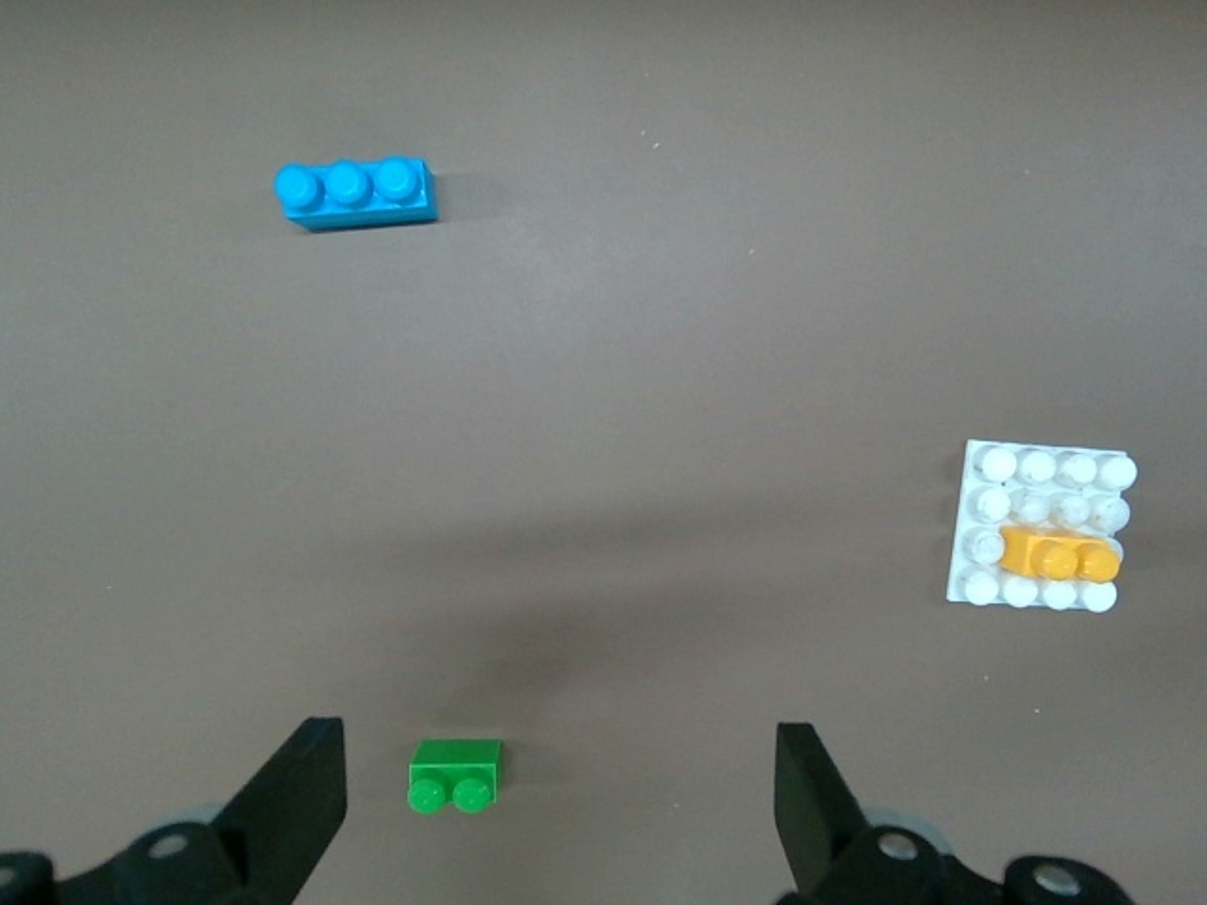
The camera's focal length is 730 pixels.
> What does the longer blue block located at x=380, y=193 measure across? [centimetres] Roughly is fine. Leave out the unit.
4
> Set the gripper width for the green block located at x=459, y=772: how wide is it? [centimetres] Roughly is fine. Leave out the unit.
6
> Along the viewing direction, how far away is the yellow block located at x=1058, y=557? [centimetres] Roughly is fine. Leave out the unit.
51
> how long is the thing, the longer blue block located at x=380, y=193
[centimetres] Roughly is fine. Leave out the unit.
10
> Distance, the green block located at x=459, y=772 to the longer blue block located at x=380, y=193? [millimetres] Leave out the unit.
404
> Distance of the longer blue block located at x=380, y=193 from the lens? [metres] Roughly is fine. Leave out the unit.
0.48
